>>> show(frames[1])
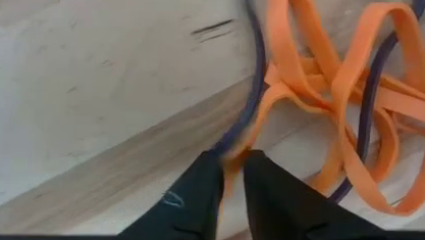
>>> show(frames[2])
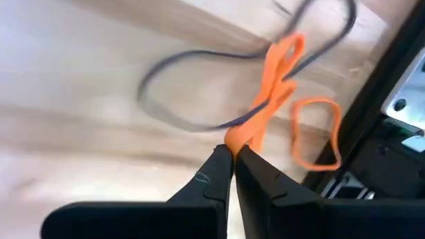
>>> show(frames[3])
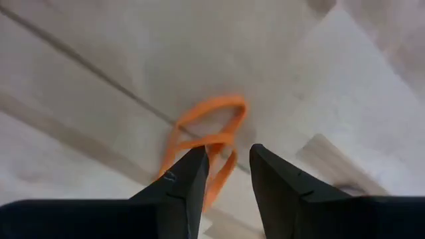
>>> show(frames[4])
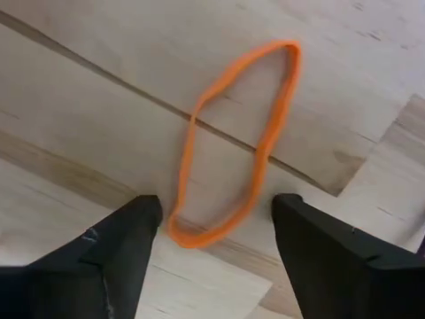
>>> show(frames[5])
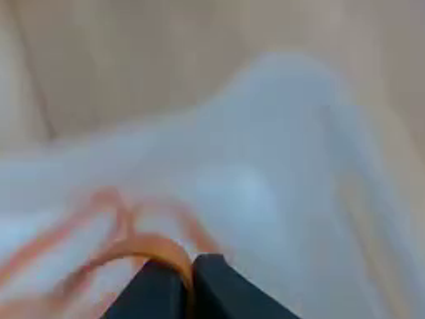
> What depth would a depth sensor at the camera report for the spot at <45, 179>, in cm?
24.3 cm
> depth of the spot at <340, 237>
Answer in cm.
25.1 cm
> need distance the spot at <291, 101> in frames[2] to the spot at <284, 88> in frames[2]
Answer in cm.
2.3 cm
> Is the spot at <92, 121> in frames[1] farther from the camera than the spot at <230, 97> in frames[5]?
no
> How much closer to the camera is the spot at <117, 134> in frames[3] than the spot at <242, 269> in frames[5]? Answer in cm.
12.6 cm
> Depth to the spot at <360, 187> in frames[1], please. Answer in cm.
10.9 cm
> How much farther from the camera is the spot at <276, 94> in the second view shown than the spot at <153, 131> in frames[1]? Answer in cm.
3.3 cm
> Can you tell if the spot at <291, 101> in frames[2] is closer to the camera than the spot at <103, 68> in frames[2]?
no
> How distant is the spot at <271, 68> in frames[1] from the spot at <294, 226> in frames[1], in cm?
5.2 cm
